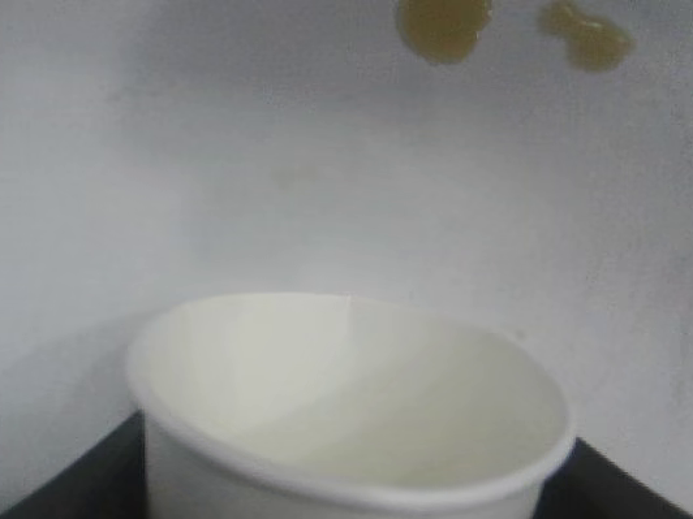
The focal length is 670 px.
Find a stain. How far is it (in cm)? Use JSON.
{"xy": [442, 29], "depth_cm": 14.2}
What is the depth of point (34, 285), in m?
0.150
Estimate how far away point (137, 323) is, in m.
0.150
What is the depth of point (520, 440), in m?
0.110
